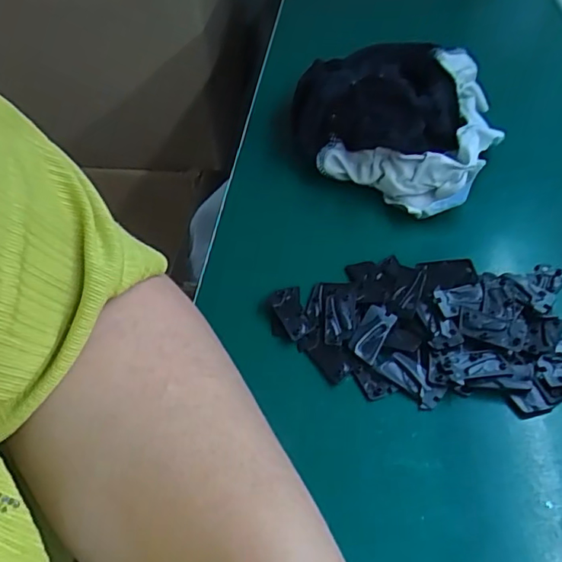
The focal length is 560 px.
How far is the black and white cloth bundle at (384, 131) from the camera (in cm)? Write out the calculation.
Endpoints: (293, 132), (504, 133)
True size ≈ 15.0 cm
Size in the image = √((504 - 293)² + (133 - 132)²) = 211 px
Distance from the camera = focal length × true size / size in the image = 560 × 15.0 / 211 = 39.8 cm
